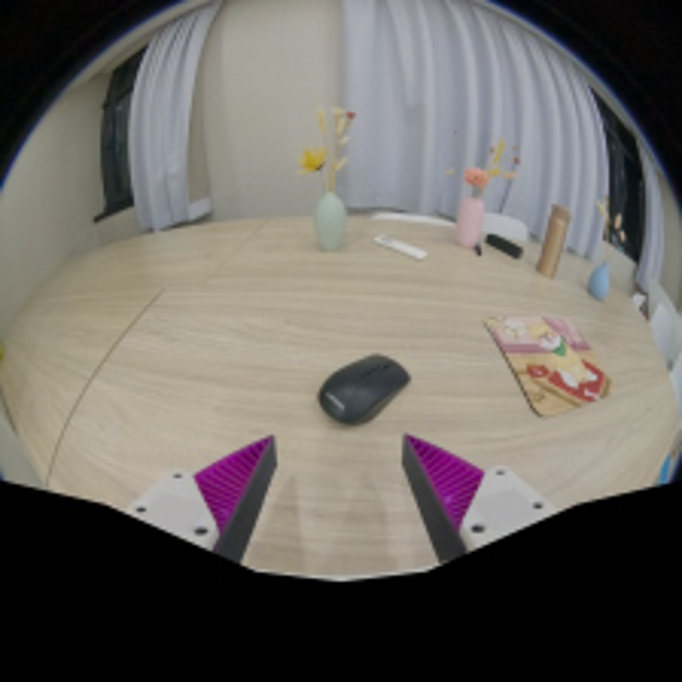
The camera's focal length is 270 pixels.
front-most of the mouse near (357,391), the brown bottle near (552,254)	The mouse.
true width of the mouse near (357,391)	2 in.
